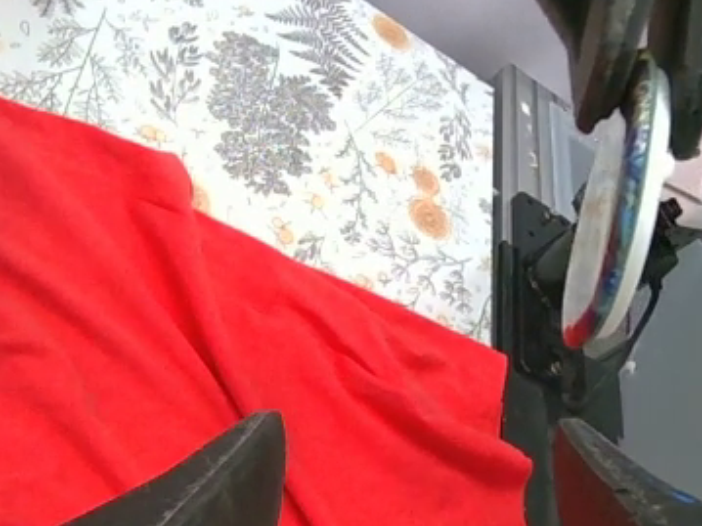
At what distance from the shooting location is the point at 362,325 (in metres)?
0.487

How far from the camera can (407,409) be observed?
466 mm

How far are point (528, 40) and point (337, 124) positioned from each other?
11.78 inches

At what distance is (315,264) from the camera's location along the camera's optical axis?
1.696 ft

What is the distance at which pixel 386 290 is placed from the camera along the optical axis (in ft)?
1.773

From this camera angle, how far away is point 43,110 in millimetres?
460

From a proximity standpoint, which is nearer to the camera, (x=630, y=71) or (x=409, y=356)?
(x=630, y=71)

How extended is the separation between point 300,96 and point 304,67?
0.034 m

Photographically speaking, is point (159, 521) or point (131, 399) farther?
point (131, 399)

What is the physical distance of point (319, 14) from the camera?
26.86 inches

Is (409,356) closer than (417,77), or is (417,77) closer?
(409,356)

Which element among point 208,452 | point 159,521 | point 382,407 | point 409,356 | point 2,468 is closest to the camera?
point 159,521

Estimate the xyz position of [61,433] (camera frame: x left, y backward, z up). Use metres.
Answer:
(0.134, -0.364, -0.080)

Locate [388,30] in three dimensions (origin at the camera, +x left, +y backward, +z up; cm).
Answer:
(-3.6, -73.2, 21.4)

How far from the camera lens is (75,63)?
0.502m

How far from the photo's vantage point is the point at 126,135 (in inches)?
19.36

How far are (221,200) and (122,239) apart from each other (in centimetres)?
8.2

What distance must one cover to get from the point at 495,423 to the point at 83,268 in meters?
0.278

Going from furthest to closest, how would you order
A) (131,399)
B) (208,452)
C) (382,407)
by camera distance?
(382,407)
(131,399)
(208,452)

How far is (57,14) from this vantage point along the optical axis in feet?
1.694

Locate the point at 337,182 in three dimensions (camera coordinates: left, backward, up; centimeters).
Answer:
(0.9, -57.5, 5.8)

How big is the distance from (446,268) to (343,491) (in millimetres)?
220

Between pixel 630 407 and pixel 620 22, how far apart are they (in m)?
0.578
